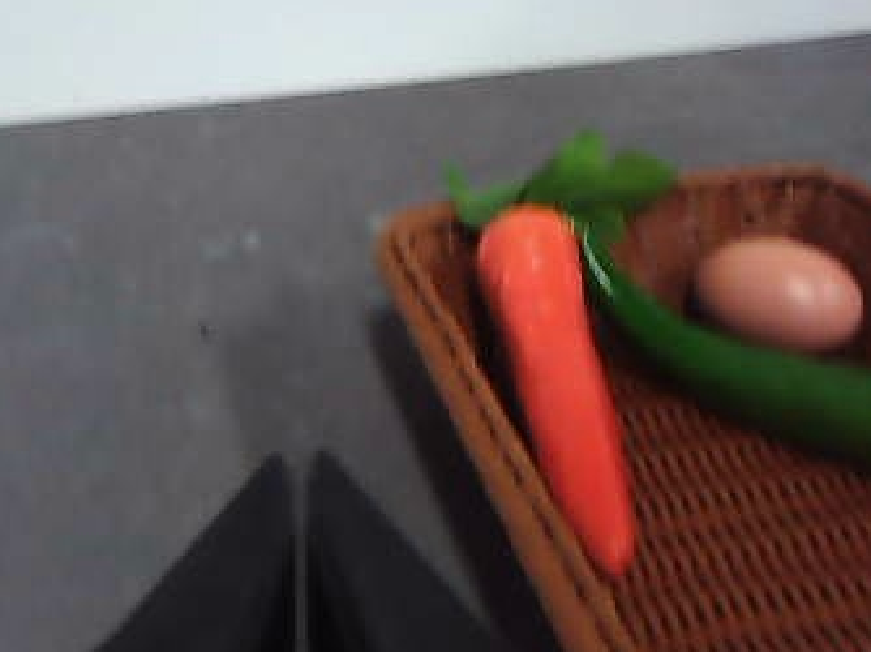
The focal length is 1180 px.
Which way the brown wicker basket located at column 830, row 637 moves to reach the red-orange carrot, left or right in the image: left.
If the robot picked up the egg, it would carry it to the red-orange carrot by moving it to the left in the frame.
The vertical direction in the picture that takes the brown wicker basket located at column 830, row 637 to the egg is up.
Vertical direction in the photo, the red-orange carrot to the brown wicker basket located at column 830, row 637: down.
